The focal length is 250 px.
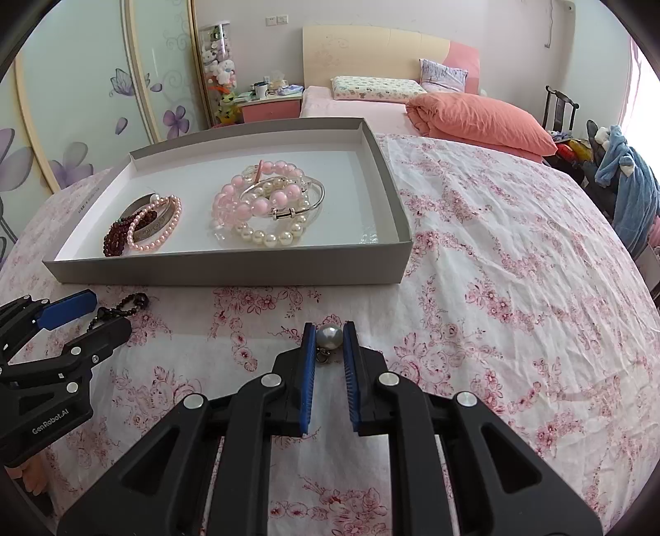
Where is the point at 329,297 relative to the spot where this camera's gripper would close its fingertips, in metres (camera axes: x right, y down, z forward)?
(-0.001, -0.020, 0.013)

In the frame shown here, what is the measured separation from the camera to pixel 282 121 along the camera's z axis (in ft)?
0.824

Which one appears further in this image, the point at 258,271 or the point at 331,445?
the point at 258,271

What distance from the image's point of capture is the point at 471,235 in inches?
6.85

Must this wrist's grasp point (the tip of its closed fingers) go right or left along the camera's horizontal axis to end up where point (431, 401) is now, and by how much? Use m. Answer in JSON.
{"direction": "right", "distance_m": 0.031}

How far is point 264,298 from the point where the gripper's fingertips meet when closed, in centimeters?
4.4

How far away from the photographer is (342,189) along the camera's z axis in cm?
20.7

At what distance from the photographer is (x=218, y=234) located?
0.576ft

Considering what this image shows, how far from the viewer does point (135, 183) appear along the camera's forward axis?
245mm

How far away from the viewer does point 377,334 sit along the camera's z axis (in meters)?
0.127

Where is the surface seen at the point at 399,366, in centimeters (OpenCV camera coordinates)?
(3.4, 4.9, 11.6)

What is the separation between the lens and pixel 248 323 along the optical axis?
0.432 feet

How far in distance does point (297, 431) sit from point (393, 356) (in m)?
0.071

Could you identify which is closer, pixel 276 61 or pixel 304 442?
pixel 304 442

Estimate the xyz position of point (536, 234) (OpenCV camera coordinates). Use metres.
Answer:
(0.191, -0.031, 0.177)

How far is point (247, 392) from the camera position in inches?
2.65

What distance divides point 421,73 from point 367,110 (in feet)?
2.771

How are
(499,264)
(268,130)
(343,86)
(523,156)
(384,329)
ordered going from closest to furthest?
(384,329) < (499,264) < (268,130) < (523,156) < (343,86)

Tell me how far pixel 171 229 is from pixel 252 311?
0.112 metres

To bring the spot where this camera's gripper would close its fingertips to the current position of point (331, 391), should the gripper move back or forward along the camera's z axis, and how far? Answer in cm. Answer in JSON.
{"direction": "back", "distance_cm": 2.0}

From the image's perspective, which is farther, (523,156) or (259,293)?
(523,156)

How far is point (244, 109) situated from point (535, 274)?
1957mm

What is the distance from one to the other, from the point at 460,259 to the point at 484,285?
0.025 m

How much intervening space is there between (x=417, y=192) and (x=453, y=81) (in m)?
2.058

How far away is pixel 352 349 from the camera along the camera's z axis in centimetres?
9.4

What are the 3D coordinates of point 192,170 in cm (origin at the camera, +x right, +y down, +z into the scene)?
(-15.8, -11.2, 24.5)

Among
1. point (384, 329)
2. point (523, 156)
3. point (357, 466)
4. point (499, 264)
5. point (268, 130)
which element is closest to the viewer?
point (357, 466)
